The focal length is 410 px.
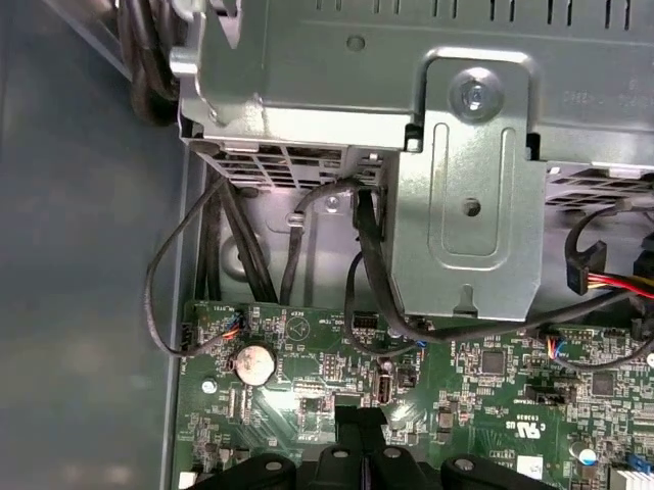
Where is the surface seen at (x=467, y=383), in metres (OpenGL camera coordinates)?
(0.073, -0.069, -0.209)

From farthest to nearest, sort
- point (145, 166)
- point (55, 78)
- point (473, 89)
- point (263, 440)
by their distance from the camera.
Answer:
1. point (263, 440)
2. point (145, 166)
3. point (473, 89)
4. point (55, 78)

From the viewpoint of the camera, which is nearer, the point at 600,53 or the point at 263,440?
the point at 600,53

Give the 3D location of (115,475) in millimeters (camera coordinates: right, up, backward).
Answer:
(-83, -88, -157)

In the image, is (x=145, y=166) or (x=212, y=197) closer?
(x=145, y=166)

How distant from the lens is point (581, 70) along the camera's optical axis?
13.1 centimetres

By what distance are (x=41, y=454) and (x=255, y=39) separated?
5.37 inches

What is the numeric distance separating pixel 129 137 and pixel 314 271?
11.4 centimetres

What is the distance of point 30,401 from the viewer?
10.7 cm

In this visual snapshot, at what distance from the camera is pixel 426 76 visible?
0.13 m

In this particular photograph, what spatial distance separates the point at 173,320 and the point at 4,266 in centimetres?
11.1

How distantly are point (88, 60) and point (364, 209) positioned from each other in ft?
0.33

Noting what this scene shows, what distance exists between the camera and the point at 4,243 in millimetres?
95

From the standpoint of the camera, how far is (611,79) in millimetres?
131

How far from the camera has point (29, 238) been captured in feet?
0.34

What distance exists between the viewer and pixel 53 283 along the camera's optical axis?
0.11 metres

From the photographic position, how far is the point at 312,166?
0.17m

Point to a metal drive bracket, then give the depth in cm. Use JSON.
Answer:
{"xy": [470, 195], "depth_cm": 12.9}
